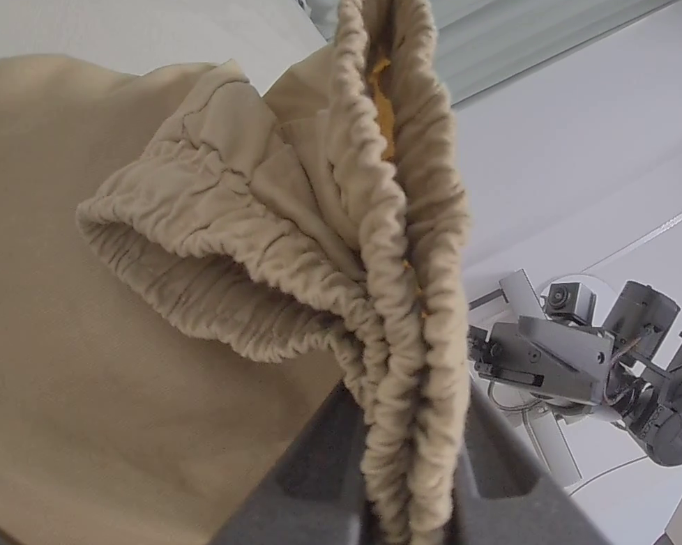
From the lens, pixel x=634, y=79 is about 151 centimeters away.
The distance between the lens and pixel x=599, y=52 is 155 centimeters.
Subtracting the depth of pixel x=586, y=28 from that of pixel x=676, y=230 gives 48 centimeters.
